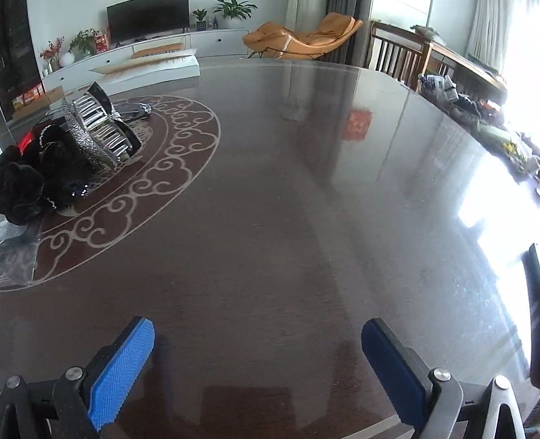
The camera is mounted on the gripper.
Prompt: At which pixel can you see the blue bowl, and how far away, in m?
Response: no blue bowl in view

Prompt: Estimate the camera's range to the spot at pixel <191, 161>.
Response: 0.206 m

